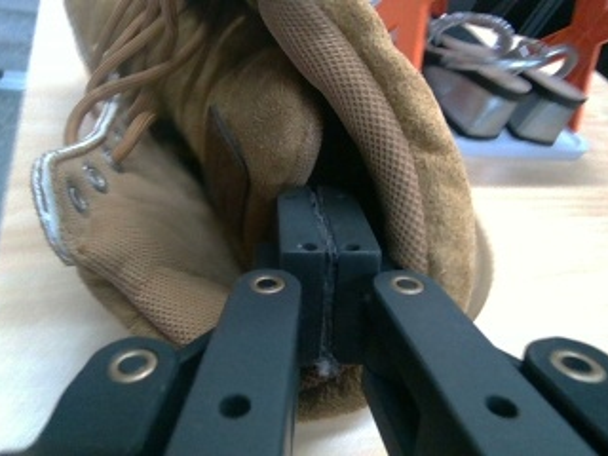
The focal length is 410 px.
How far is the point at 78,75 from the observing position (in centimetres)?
27.3

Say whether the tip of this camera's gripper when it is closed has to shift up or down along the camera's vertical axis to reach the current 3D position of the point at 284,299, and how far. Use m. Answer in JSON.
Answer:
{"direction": "down", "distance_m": 0.017}

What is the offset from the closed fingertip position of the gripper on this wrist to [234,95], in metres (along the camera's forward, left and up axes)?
(0.030, 0.023, 0.040)

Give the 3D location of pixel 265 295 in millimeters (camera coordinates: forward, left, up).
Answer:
(73, 7, -12)

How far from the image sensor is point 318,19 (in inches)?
3.76

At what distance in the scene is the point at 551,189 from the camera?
0.39 m

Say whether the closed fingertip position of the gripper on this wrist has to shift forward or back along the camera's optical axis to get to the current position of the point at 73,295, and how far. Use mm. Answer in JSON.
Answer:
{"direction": "forward", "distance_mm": 73}

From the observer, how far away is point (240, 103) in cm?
13.1

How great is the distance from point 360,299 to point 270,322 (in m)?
0.03

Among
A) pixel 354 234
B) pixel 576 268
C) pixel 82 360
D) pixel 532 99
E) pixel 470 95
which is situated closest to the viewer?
pixel 354 234

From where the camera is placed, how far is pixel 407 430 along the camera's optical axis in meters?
0.07

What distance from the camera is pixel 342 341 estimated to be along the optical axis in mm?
87

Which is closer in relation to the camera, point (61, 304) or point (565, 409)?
point (565, 409)

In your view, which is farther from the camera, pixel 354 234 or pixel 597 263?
pixel 597 263

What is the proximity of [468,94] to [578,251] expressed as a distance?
0.16m

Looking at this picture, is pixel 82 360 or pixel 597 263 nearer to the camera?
pixel 82 360

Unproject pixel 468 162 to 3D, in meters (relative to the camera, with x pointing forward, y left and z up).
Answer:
(0.371, -0.145, 0.058)

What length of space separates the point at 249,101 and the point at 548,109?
1.193 feet

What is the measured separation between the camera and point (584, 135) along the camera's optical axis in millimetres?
503

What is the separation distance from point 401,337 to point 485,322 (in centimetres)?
21.7

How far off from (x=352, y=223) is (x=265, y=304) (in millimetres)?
34

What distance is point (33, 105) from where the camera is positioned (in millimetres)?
243

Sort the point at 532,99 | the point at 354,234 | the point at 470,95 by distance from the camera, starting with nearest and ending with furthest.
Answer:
the point at 354,234 < the point at 470,95 < the point at 532,99

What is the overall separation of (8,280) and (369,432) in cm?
17.5

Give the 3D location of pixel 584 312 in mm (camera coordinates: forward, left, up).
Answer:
(293, -194, -59)

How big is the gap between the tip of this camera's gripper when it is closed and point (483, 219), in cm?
25.6

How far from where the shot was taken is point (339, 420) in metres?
0.19
